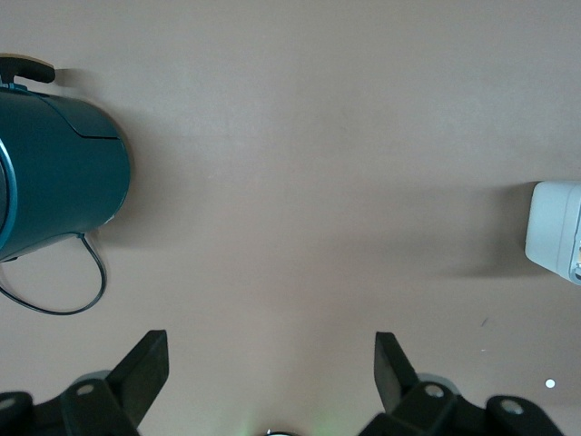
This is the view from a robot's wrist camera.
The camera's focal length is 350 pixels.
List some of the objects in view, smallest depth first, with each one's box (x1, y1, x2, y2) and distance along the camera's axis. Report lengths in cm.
1. teal trash can: [0, 54, 130, 262]; 44.0 cm
2. white plastic box: [526, 182, 581, 285]; 54.0 cm

